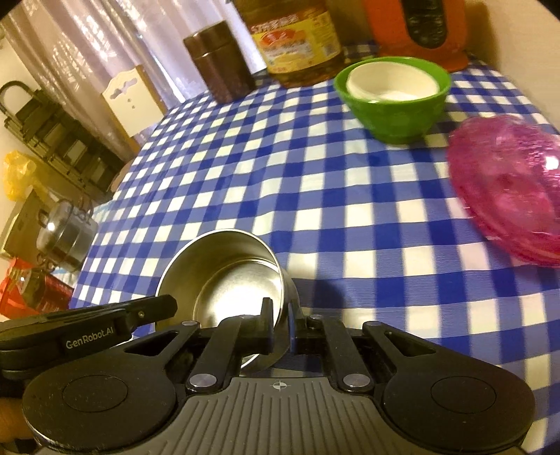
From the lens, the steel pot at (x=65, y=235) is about 76 centimeters away.
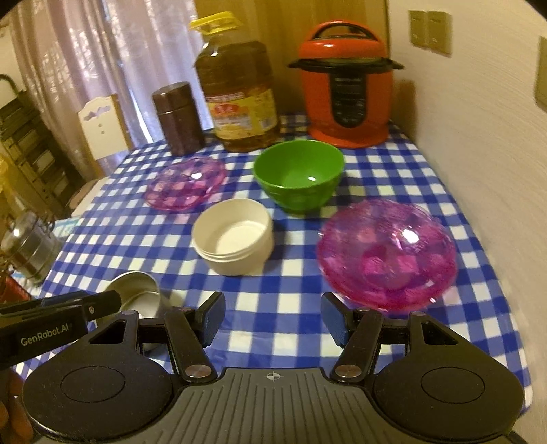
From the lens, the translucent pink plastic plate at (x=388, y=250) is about 34 centimeters away.
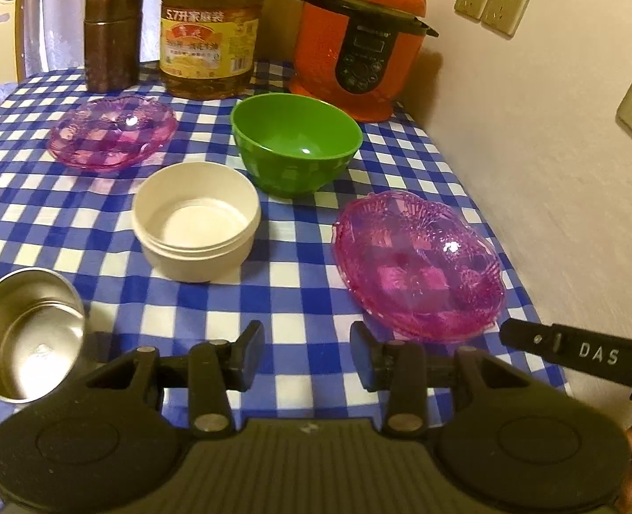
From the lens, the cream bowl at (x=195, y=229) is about 32 centimeters away.
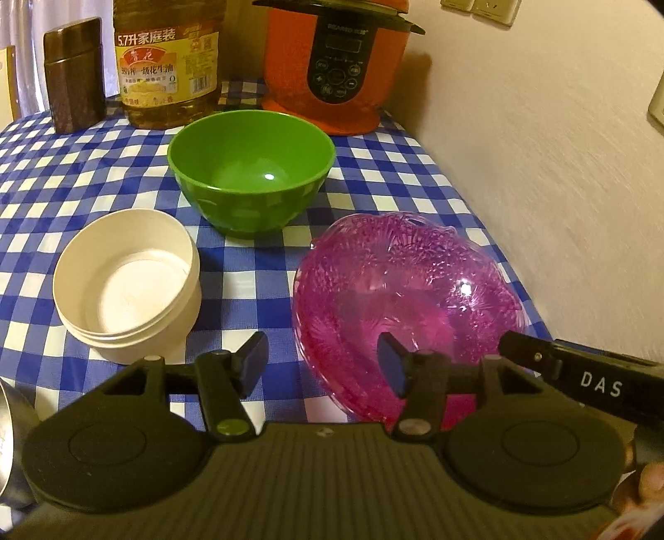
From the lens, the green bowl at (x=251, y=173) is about 32 centimeters away.
